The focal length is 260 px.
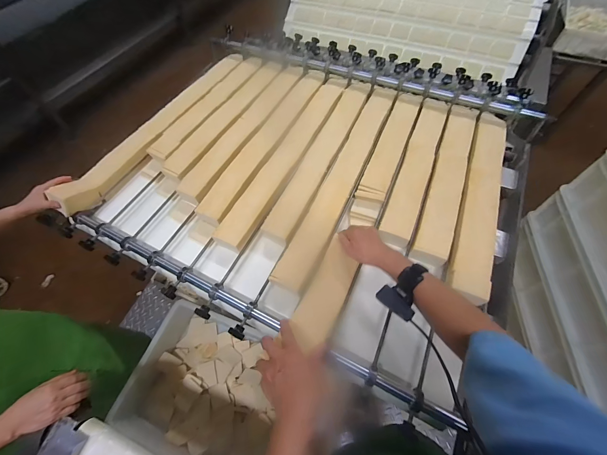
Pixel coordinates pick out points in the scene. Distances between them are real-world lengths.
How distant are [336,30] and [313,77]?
609 mm

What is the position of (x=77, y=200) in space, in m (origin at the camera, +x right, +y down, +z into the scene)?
(-0.632, -0.076, 0.738)

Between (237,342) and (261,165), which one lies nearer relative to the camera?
(261,165)

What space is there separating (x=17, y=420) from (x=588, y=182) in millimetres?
1419

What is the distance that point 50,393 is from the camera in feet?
1.811

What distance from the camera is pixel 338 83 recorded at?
3.085 ft

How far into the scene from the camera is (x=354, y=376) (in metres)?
0.506

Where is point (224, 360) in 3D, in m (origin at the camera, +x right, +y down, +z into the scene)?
(-0.276, 0.467, 0.927)

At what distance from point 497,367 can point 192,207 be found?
2.547ft

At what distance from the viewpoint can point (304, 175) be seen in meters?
0.749

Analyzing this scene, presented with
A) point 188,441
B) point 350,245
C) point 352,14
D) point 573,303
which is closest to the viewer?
point 350,245

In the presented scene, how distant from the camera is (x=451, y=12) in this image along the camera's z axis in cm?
121.6

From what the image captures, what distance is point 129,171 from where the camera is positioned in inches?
32.67

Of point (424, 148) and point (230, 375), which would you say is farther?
point (230, 375)

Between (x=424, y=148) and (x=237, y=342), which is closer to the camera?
(x=424, y=148)

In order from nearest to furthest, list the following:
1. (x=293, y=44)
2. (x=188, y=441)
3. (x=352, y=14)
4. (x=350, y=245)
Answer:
(x=350, y=245) → (x=188, y=441) → (x=293, y=44) → (x=352, y=14)

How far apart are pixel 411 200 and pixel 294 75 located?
668mm

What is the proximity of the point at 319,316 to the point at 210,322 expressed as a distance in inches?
25.31

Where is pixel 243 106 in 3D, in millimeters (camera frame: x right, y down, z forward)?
(-215, -434, 947)

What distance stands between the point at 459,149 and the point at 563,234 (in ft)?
1.219

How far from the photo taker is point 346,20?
1337mm

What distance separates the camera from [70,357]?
0.716 meters

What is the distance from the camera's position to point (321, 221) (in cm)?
66.8
